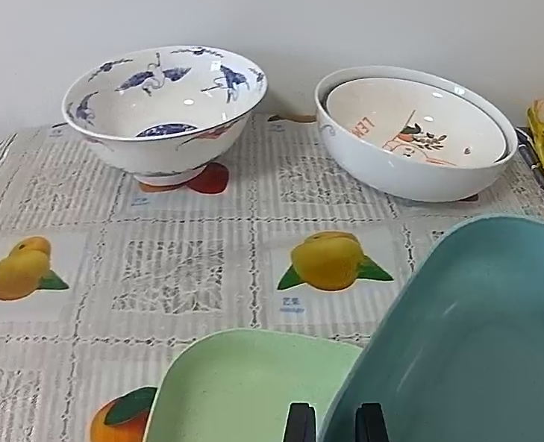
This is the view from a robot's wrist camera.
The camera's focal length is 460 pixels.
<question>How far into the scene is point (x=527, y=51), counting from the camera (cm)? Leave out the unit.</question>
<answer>47.8</answer>
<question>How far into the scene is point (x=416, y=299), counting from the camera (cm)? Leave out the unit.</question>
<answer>13.2</answer>
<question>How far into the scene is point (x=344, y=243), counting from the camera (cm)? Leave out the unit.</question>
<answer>35.0</answer>
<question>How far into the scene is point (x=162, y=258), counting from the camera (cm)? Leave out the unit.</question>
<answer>34.3</answer>
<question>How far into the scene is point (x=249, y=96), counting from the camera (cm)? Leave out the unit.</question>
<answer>40.8</answer>
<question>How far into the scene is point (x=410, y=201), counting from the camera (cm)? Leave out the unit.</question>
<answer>41.0</answer>
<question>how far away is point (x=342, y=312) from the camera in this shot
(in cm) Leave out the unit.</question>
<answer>31.2</answer>
